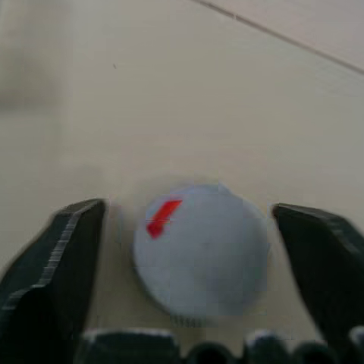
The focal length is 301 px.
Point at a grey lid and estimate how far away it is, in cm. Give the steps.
Pixel: (200, 254)
Opposite edges: (132, 251), (267, 251)
Span in pixels = 267 - 132 = 135 px
Physical span ≈ 4.4 cm
Distance = focal length * physical span / span in pixels = 301 * 4.4 / 135 = 9.8 cm
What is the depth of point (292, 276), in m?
0.088
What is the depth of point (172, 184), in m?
0.124
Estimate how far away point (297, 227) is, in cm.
8.6
